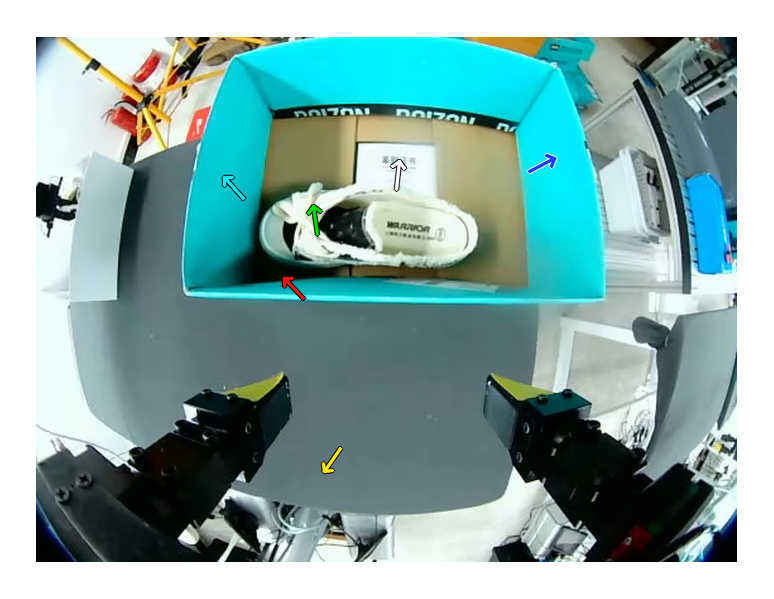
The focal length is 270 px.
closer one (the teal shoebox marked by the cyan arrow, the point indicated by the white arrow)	The teal shoebox marked by the cyan arrow.
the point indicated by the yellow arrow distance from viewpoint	0.367 m.
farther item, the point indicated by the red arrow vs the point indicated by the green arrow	The point indicated by the red arrow.
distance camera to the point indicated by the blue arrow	0.247 m.
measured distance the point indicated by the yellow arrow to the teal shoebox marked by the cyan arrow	0.448 m.
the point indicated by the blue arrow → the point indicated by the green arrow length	0.294 m.
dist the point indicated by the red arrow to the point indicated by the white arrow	0.227 m.
